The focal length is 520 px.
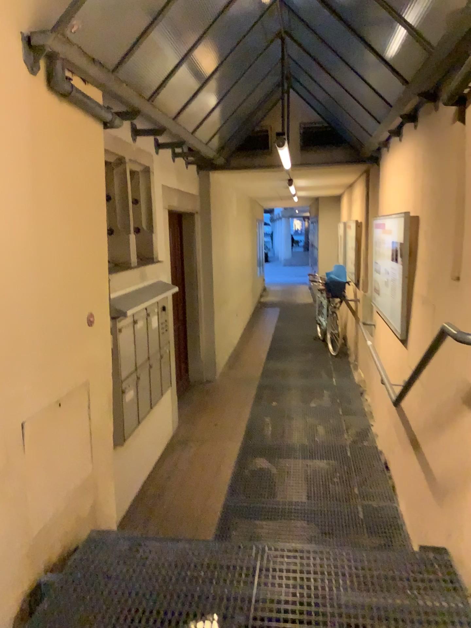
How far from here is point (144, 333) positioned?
380 cm

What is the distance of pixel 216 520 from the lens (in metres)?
3.44

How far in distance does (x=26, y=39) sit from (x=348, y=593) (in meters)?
2.49

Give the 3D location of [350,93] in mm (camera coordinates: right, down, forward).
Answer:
(881, -1620, 3939)

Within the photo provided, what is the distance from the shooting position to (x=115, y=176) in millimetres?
3895

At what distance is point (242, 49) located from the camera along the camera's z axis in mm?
3674

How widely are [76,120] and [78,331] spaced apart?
100 centimetres

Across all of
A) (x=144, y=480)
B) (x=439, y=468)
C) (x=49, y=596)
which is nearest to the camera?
(x=49, y=596)

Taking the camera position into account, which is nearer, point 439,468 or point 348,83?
point 439,468

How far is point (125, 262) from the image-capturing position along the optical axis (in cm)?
379

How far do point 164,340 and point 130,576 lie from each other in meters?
2.48

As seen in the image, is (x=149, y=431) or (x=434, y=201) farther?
(x=149, y=431)

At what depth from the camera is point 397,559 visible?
7.25ft

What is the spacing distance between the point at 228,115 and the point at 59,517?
3.71m

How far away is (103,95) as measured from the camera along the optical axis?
2.66 meters

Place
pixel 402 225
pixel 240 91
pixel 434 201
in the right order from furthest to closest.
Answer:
pixel 240 91 → pixel 402 225 → pixel 434 201

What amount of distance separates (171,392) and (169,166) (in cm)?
206

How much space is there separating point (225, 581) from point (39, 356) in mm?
1204

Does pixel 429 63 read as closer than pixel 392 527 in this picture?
Yes

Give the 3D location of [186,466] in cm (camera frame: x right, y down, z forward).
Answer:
(-39, 129, 420)

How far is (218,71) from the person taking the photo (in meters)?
3.75

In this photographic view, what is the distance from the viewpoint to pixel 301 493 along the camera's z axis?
149 inches

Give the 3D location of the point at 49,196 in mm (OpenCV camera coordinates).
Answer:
(-782, -467, 2193)
